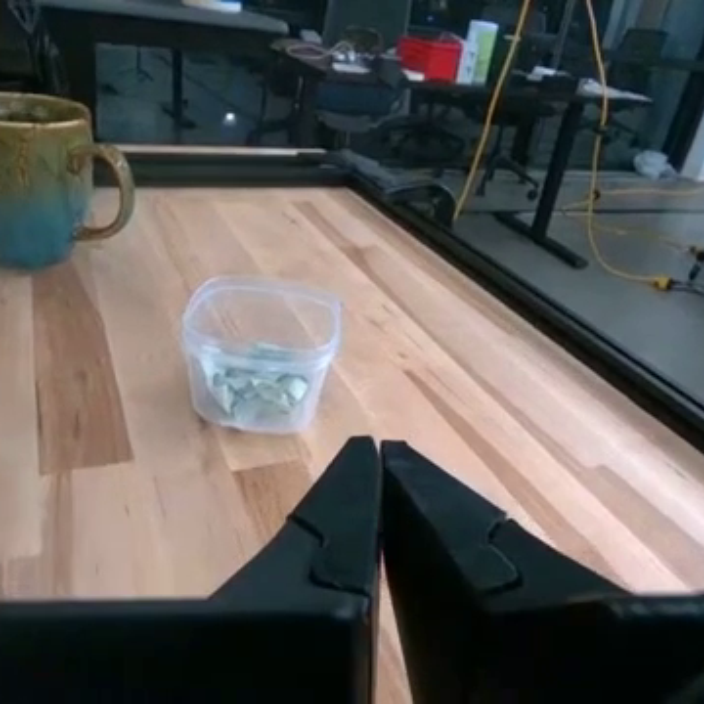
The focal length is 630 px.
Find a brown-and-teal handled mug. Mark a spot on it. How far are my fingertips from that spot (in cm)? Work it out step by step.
Where the fingertips would meet: at (386, 463), depth ~ 10.9 cm
Brown-and-teal handled mug: at (16, 135), depth ~ 41.2 cm
Forward = object depth - fingertip depth = 41.2 - 10.9 = 30.3 cm
Right of the fingertips ~ -21.4 cm
Down from the fingertips ~ -16.3 cm
Distance = sqrt(forward**2 + right**2 + down**2) = sqrt(30.3**2 + (-21.4)**2 + (-16.3)**2) = 40.5 cm
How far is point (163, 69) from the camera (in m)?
3.535
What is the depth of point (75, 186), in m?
0.460
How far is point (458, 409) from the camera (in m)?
0.389
